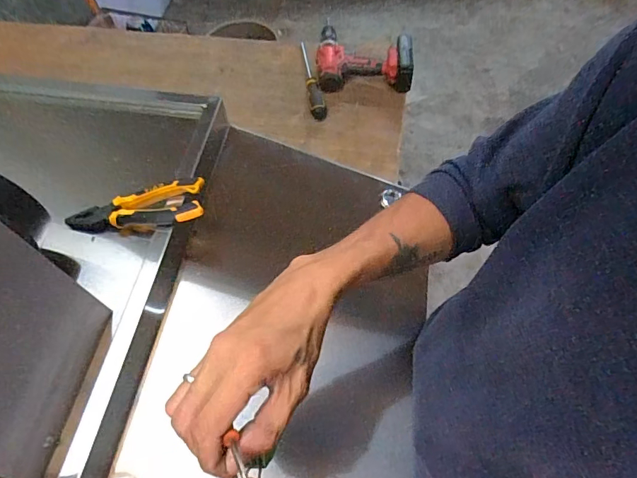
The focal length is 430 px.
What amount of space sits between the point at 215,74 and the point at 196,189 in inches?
23.12

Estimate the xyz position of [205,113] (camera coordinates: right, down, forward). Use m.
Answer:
(-0.152, -0.168, 0.575)

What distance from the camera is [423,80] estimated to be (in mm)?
1945

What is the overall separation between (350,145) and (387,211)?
0.498 meters

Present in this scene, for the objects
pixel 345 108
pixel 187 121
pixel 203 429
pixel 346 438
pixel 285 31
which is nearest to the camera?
pixel 203 429

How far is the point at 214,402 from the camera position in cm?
26.2

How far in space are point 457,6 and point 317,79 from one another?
5.438 ft

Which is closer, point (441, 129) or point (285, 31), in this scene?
point (441, 129)

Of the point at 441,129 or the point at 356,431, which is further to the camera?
the point at 441,129

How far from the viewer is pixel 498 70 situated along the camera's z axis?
1.984m

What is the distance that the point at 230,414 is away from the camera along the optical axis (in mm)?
261

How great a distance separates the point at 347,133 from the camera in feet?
2.907

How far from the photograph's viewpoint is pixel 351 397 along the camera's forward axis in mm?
657

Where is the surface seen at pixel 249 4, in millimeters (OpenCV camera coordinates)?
(-385, -1313, 2420)

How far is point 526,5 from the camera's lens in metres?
2.186

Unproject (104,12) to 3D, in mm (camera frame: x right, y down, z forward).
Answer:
(-738, -782, 1485)

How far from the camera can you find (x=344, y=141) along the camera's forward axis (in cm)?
87.6

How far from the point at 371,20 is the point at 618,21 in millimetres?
1287

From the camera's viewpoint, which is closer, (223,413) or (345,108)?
(223,413)

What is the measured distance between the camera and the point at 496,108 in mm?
1963

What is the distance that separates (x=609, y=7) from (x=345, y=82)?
2.114 metres

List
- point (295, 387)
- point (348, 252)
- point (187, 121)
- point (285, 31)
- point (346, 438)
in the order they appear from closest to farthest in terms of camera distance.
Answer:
point (295, 387)
point (348, 252)
point (187, 121)
point (346, 438)
point (285, 31)

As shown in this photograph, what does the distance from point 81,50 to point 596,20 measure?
2.402 meters
